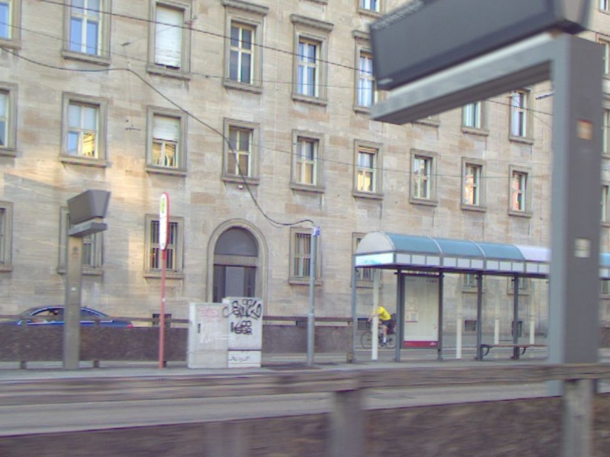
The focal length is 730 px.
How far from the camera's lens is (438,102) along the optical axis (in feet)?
16.7

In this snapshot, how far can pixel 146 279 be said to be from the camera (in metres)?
29.2

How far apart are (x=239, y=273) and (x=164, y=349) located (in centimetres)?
1643

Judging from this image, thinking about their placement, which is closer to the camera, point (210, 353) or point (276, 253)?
point (210, 353)

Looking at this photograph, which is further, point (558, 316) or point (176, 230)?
point (176, 230)

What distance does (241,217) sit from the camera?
31562 millimetres

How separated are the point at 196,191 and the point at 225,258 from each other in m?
3.07

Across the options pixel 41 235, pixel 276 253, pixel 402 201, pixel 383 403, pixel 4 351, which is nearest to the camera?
pixel 383 403

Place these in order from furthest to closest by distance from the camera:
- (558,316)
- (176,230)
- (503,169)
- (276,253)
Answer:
(503,169) > (276,253) > (176,230) > (558,316)

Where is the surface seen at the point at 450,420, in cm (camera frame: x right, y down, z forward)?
(194, 248, 971)

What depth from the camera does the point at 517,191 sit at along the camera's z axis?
41.0 meters

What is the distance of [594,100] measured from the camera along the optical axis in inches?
160

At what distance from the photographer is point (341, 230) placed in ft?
112

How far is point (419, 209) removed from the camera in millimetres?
36785

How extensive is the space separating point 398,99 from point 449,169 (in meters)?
33.7

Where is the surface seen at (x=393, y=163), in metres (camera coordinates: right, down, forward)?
(4.28, -2.99, 36.13)

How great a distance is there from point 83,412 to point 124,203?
2028 centimetres

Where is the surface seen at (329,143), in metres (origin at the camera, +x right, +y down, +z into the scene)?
(1.11, -3.72, 34.22)

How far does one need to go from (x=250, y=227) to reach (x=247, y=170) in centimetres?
239

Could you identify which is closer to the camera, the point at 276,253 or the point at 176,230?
the point at 176,230

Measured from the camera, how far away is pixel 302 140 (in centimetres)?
3404

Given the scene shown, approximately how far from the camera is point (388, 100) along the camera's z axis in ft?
17.0

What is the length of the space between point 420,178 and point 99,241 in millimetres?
16883
